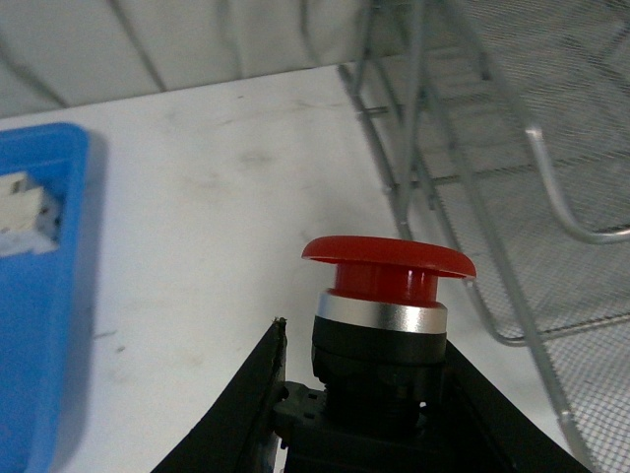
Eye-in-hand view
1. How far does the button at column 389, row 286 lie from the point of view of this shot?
Roughly 7.7 cm from the viewpoint.
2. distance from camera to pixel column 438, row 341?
Approximately 7.8 cm.
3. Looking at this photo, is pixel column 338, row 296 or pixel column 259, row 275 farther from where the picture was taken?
Pixel column 259, row 275, it's more distant.
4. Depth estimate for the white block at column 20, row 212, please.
I'd estimate 31.6 cm.
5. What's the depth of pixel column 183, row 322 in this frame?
I'd say 31.1 cm.
